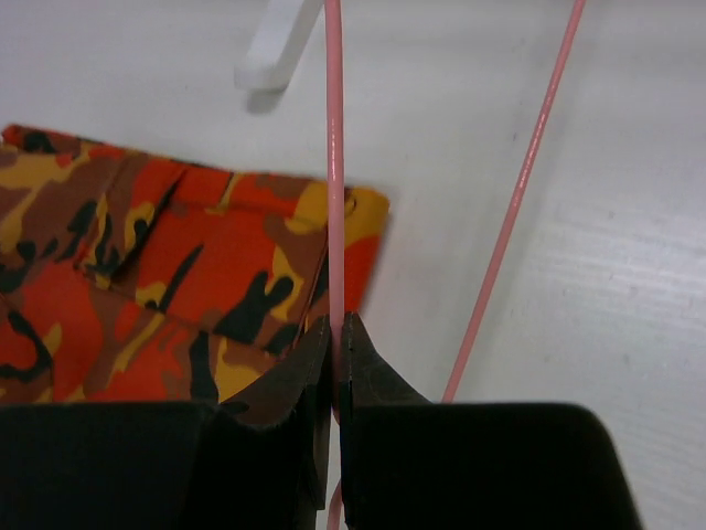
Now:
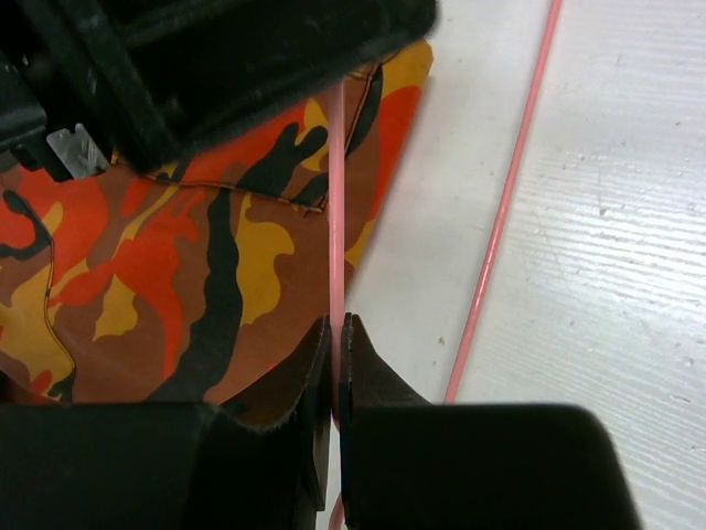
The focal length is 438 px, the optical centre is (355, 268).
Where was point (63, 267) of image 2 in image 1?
[62, 392]
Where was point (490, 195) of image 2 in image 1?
[447, 338]
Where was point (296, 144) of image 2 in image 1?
[265, 293]
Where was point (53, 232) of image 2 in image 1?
[53, 353]
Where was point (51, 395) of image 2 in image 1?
hidden
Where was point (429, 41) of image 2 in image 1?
[389, 177]
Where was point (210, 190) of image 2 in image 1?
[190, 330]
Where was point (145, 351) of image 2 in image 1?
hidden
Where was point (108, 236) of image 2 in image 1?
[102, 363]
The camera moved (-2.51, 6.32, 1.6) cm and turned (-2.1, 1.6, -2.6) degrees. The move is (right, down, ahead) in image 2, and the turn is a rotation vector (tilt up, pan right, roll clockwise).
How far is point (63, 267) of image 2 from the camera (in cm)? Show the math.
Match in image 1: (62, 392)
Lens distortion: small
With the camera's turn undone = (62, 392) rotated by (2.1, -1.6, 2.6) degrees = (42, 363)
Disparity in y = 363 - 267 = 96 px
Pixels from centre = 363 - 268 = 95 px
Depth = (focal length * move down - pixels from centre * move ahead) / disparity = (438 * 6.32 - 95 * 1.6) / 96 = (2768.16 - 152) / 96 = 2616.16 / 96 = 27.3 cm
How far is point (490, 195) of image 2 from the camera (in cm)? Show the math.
Match in image 1: (447, 338)
Lens distortion: small
With the camera's turn undone = (447, 338) rotated by (2.1, -1.6, 2.6) degrees = (431, 325)
Disparity in y = 325 - 195 = 130 px
Pixels from centre = 325 - 268 = 57 px
Depth = (focal length * move down - pixels from centre * move ahead) / disparity = (438 * 6.32 - 57 * 1.6) / 130 = (2768.16 - 91.2) / 130 = 2676.96 / 130 = 20.6 cm
